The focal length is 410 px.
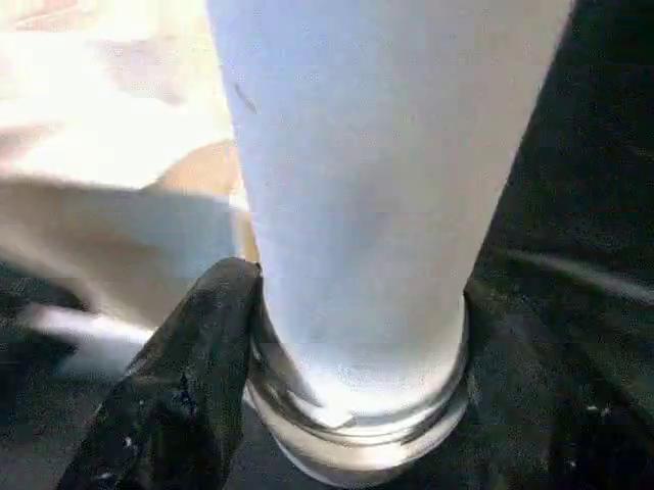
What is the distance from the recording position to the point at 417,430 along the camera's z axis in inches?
3.59

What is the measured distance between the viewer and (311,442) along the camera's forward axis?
0.305ft

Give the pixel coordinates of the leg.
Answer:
[358, 204]

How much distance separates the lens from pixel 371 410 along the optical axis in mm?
89

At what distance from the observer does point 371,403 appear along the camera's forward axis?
8.8 cm

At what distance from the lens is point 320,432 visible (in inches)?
3.62
